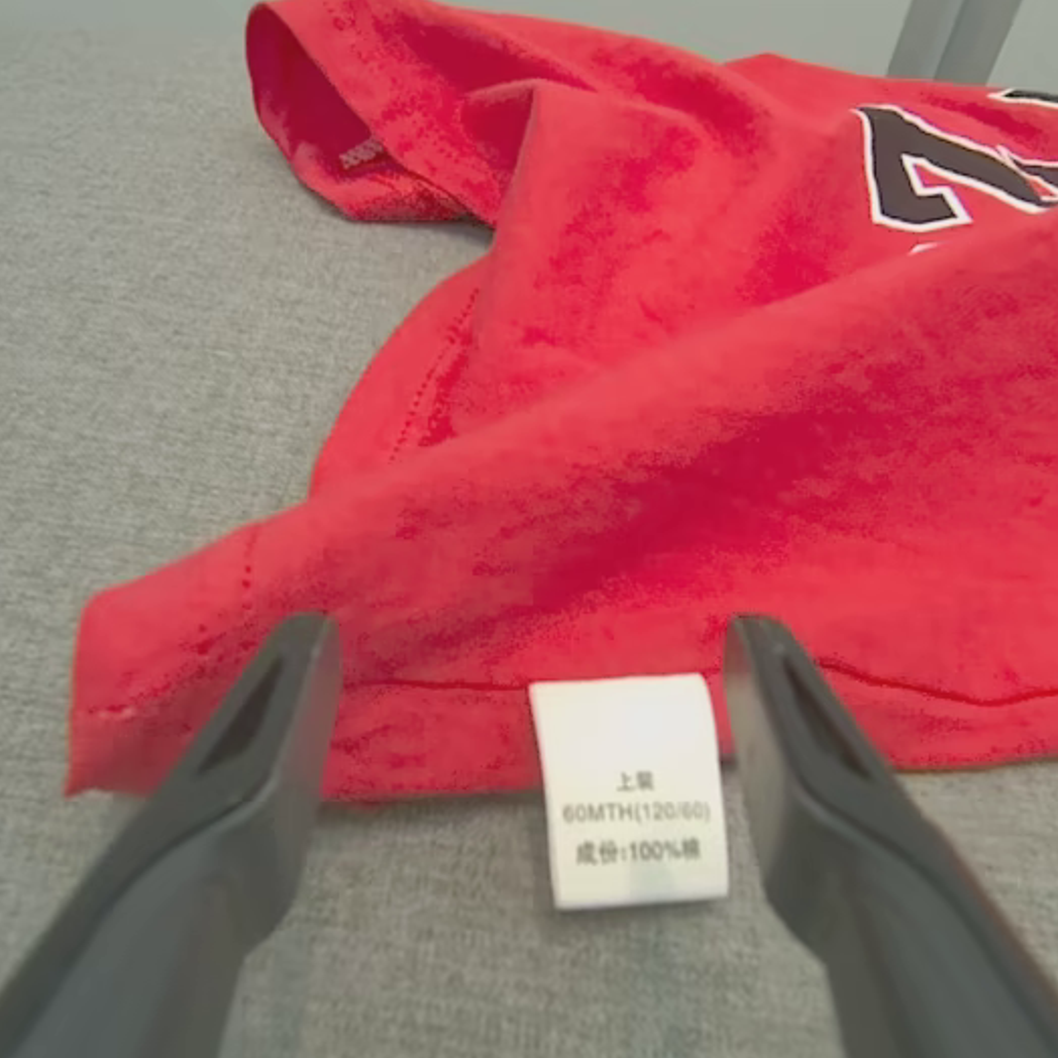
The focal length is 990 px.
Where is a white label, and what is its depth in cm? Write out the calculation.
Position in the image: (622, 727)
Opposite edges: (618, 678), (643, 903)
Size in the image = sqrt((643 - 618)**2 + (903 - 678)**2) = 226 px
Physical size ~ 3.1 cm
Depth = focal length * physical size / size in the image = 990 * 3.1 / 226 = 13.6 cm
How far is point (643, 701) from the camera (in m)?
0.138
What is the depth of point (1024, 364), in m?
0.182
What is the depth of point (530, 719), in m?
0.141
